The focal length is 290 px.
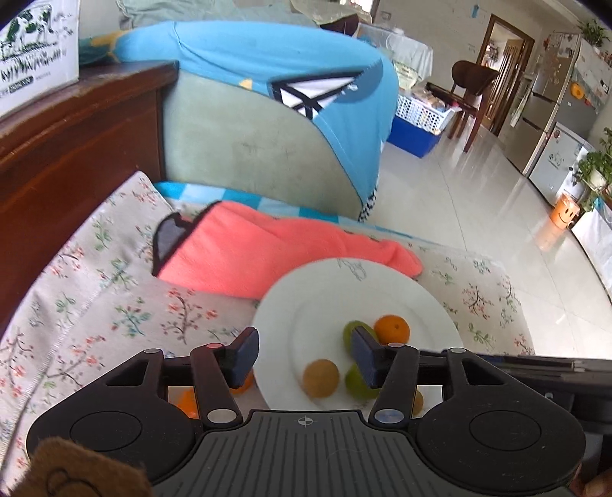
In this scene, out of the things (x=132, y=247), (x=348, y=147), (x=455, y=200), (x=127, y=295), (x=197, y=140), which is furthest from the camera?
(x=455, y=200)

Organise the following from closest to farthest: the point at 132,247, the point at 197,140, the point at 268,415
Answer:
the point at 268,415
the point at 132,247
the point at 197,140

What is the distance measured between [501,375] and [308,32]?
366 mm

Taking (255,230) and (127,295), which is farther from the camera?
(255,230)

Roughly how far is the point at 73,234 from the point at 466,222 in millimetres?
1385

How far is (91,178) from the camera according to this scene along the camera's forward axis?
0.242 metres

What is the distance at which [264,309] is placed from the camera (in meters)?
0.243

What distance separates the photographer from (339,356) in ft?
0.790

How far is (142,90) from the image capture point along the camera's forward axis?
0.250 meters

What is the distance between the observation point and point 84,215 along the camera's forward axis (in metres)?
0.247

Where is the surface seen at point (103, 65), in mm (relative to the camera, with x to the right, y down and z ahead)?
(-313, -306, 274)

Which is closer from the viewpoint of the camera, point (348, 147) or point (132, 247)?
point (132, 247)

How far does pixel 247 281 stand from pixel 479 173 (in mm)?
2173

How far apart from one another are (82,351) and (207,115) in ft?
1.073

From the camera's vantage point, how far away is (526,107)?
7.148 ft

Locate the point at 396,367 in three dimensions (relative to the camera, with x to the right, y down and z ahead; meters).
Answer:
(0.029, 0.033, 0.085)

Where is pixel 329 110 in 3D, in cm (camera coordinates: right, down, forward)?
(2.8, -18.4, 30.6)

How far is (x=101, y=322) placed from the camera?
212mm

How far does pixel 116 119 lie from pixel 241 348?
31.0 centimetres

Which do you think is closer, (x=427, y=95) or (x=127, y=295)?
(x=127, y=295)

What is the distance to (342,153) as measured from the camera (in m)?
0.341

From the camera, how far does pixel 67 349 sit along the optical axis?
18.3 centimetres

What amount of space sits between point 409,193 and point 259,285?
3.769ft
